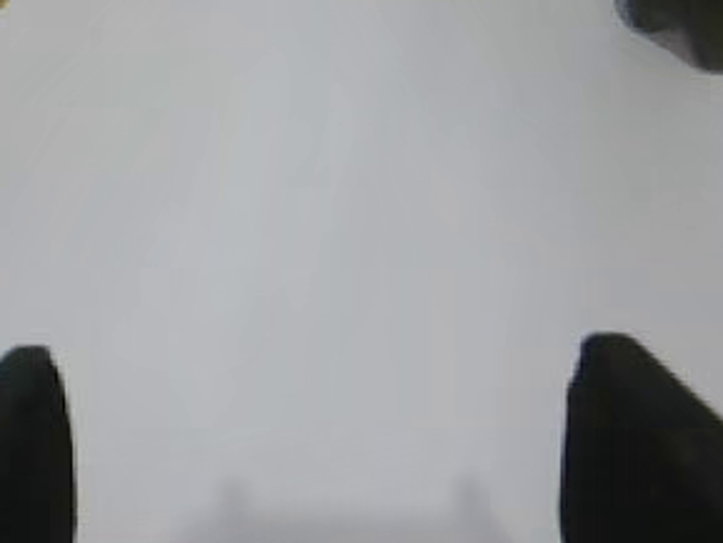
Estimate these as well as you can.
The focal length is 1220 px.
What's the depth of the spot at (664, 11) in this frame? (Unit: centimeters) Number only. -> 35.1
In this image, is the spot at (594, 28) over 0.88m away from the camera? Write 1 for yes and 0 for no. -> 0
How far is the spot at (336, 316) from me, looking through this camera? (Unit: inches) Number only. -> 12.3
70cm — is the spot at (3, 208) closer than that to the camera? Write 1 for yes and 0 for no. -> 1
